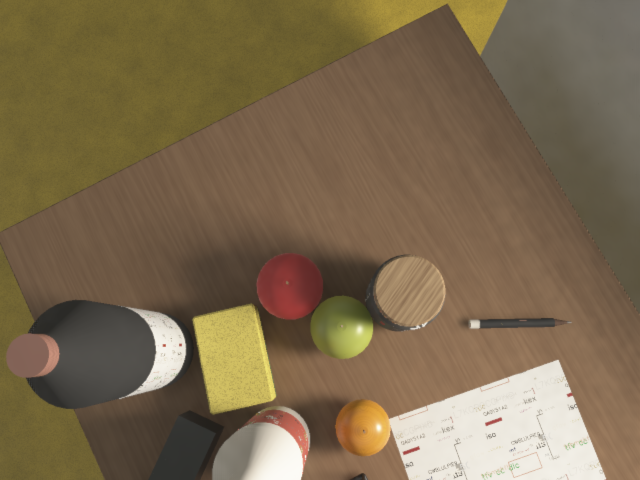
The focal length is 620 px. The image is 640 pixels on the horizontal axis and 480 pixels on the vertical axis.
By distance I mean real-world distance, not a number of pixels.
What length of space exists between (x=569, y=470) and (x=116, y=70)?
1263 millimetres

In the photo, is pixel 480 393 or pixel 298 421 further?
pixel 480 393

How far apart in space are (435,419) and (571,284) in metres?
0.23

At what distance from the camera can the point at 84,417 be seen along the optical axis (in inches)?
28.49

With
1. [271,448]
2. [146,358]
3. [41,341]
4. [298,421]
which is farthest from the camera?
[298,421]

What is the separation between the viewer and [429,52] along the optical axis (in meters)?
0.79

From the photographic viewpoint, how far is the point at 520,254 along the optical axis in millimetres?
741

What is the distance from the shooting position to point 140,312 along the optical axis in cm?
60.3

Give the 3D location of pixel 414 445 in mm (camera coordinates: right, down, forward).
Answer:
(108, 235, 708)

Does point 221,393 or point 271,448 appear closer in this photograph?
point 271,448

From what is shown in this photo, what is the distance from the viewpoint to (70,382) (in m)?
0.47

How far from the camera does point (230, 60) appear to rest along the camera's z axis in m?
1.46

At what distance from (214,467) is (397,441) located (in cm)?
25.8

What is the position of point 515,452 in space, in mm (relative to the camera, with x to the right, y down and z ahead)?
(223, 242, 704)

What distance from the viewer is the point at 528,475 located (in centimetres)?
69.9

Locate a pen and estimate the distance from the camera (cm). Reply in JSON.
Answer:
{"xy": [515, 323], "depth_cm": 71.7}

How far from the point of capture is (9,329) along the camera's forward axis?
1365 mm

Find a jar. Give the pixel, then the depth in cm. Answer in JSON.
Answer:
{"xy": [405, 293], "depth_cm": 61.4}

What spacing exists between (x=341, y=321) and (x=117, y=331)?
0.828 ft
